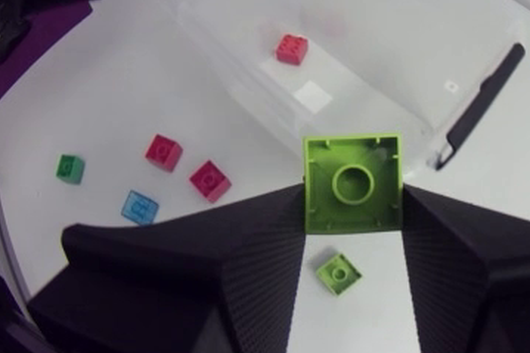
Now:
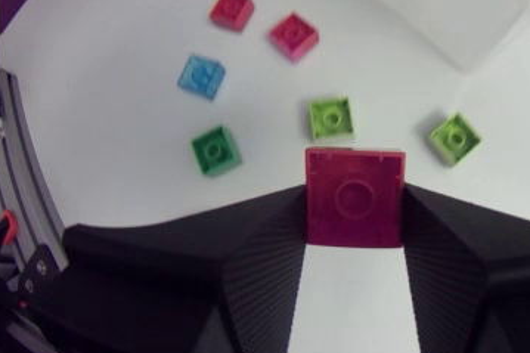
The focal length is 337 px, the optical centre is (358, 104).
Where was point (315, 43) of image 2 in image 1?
[227, 188]
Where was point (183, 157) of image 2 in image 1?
hidden
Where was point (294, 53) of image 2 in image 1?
[210, 196]
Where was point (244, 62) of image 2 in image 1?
[172, 200]
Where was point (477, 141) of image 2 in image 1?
[359, 275]
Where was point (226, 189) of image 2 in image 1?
hidden
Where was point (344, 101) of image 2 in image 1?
hidden
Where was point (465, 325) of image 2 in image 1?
on the gripper
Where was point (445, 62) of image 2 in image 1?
hidden
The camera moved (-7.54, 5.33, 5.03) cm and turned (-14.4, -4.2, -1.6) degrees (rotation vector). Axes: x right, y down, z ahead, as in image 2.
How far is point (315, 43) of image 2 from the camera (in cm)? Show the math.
Same point in image 1: (227, 188)
Lens distortion: too large to triangulate
Depth by eye ~ 29.3 cm
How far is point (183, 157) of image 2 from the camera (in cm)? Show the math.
Same point in image 1: hidden, so can't triangulate
Depth by eye ~ 26.5 cm
